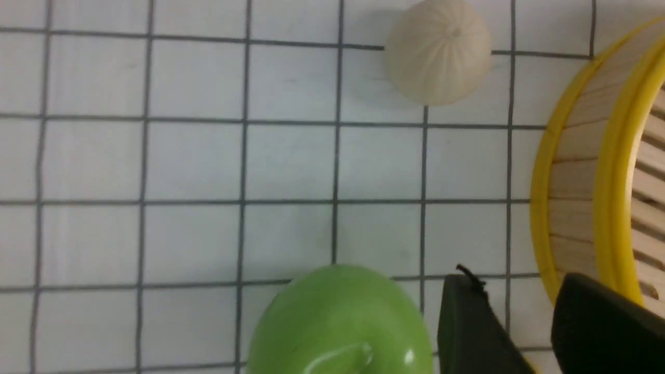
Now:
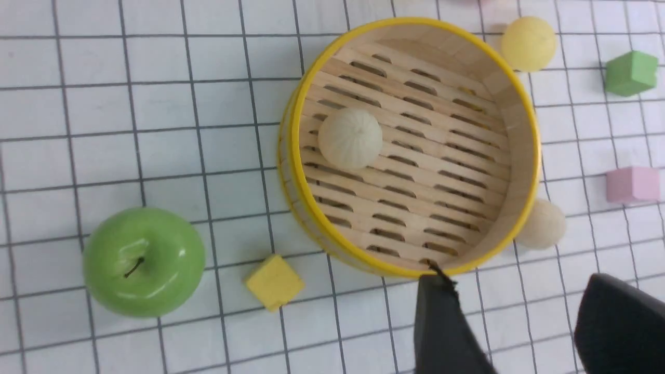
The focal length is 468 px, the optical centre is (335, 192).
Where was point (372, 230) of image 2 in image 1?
out of view
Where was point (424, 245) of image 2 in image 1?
out of view
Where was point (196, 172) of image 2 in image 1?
[412, 198]
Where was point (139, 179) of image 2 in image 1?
[332, 202]
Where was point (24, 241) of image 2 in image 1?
[160, 284]
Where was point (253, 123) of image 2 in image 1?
[506, 126]
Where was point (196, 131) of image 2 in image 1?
[421, 134]
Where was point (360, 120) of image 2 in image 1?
out of view
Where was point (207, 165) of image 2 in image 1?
[428, 191]
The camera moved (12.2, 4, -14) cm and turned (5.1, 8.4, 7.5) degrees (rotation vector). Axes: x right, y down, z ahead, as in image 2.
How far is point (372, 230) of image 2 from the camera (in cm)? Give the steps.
Same point in image 1: out of view, so can't triangulate
Depth ≈ 40.5 cm
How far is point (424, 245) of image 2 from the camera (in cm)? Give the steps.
Same point in image 1: out of view, so can't triangulate
Depth ≈ 41.7 cm
